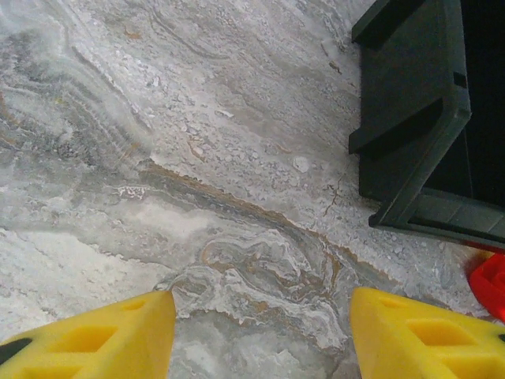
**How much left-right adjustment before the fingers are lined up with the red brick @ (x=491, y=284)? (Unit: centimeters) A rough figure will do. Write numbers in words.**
right fifteen centimetres

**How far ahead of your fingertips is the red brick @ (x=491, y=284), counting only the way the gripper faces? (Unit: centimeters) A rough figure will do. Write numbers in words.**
eight centimetres

